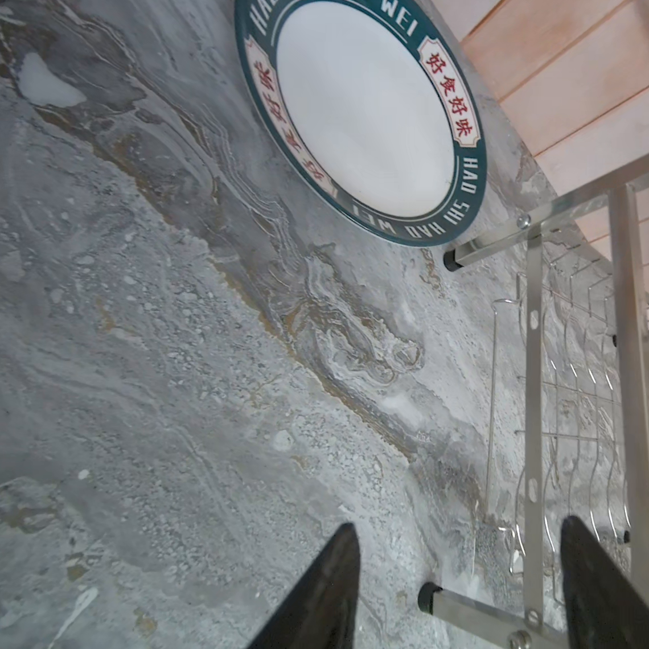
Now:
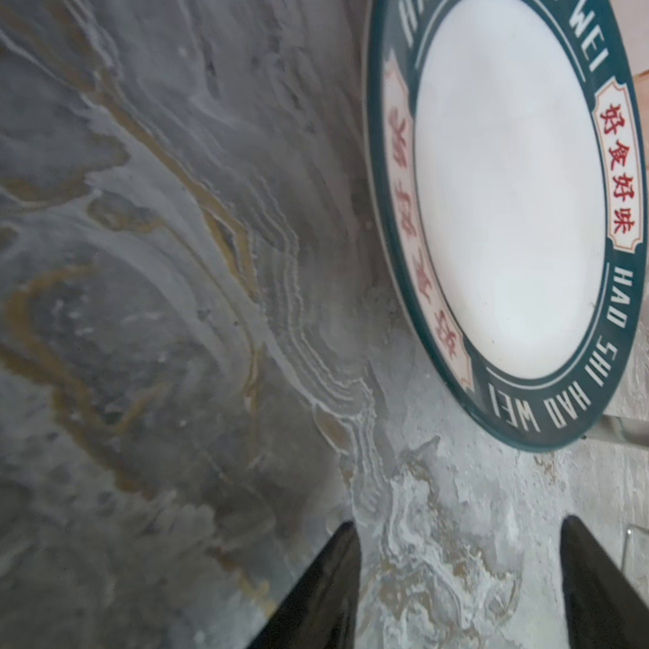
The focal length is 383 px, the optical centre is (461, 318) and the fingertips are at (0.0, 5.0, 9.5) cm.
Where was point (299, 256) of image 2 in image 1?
[229, 139]
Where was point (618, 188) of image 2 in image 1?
[454, 107]
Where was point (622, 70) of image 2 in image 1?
[431, 30]
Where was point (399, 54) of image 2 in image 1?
[256, 37]
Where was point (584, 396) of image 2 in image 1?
[440, 228]
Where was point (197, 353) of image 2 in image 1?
[188, 174]
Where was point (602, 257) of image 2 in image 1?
[452, 153]
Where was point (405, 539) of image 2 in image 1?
[321, 292]
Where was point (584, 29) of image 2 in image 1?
[394, 11]
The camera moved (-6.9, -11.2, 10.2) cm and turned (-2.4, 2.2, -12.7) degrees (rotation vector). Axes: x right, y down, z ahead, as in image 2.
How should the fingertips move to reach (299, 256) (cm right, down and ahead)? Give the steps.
Match in image 1: (229, 139)
Lens distortion: small, but non-square pixels can throw off triangulation
Depth: about 9.8 cm
Right of the camera = (x - centre x) * depth / focal length = (299 - 461) * 9.8 / 383 = -4.1 cm
Down from the camera = (y - centre y) * depth / focal length = (256 - 318) * 9.8 / 383 = -1.6 cm
From the fingertips = (right, down, depth) - fingertips = (-4.1, -1.6, 9.8) - (0.0, 5.0, 9.5) = (-4.1, -6.6, 0.3) cm
Is that point where the fingertips would close? no
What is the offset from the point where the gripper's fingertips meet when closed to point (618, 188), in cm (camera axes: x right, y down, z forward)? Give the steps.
Match in image 1: (454, 107)
Lens distortion: small
With the camera's turn undone = (454, 107) rotated by (2.4, -2.2, 12.7) degrees = (489, 88)
Disparity in x = 489 - 618 = -129 px
Pixels from centre = 489 - 461 = 28 px
Depth = (focal length * move right - pixels from centre * move ahead) / disparity = (383 * (-6.9) - 28 * 10.2) / (-129) = (-2642.7 - 285.6) / (-129) = -2928.3 / (-129) = 22.7 cm
Right of the camera: about 9.3 cm
Down from the camera: about -7.2 cm
From the fingertips = (right, down, depth) - fingertips = (9.3, -7.2, 22.7) - (0.0, 5.0, 9.5) = (9.3, -12.2, 13.2) cm
Is that point where the fingertips would close? no
